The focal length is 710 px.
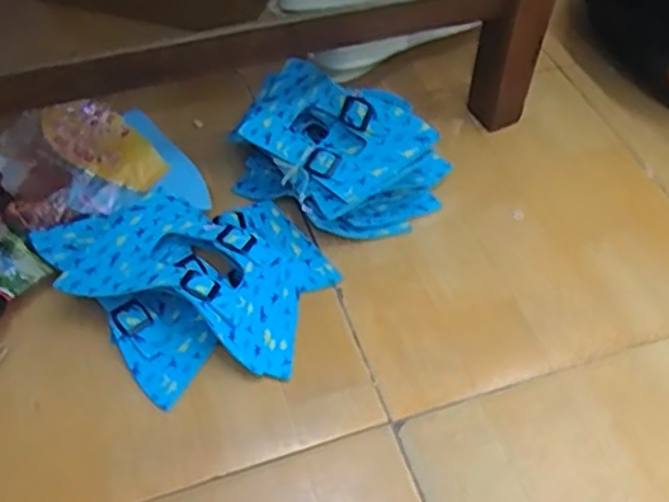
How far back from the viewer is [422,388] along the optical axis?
2.079 feet

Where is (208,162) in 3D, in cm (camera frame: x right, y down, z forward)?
(-15.2, -10.7, 85.7)

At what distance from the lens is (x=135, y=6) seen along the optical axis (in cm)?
88.0

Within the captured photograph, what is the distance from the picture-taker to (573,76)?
923 mm

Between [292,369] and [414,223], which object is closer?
[292,369]

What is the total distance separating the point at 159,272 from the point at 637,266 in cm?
48.4

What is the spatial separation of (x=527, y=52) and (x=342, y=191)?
10.67 inches

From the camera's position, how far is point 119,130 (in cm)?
74.9

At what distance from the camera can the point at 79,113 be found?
0.77m

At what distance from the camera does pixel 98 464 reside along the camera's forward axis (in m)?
0.59

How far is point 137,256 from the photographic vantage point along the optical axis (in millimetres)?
654

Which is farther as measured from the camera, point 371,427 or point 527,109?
point 527,109

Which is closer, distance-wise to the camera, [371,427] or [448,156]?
[371,427]

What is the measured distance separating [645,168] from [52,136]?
66.4cm

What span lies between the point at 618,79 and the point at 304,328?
1.846 feet

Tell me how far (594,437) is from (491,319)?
140 mm

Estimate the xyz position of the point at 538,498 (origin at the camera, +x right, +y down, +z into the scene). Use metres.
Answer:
(0.167, 0.202, 0.580)

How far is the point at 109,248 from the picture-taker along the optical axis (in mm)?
661

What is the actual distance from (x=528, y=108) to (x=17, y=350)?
0.63 meters

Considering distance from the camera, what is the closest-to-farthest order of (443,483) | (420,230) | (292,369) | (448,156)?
(443,483) → (292,369) → (420,230) → (448,156)

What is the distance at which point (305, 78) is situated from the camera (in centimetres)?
75.8

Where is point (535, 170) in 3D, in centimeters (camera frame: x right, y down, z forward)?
(23.1, -9.2, 81.7)

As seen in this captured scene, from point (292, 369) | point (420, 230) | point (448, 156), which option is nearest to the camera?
point (292, 369)
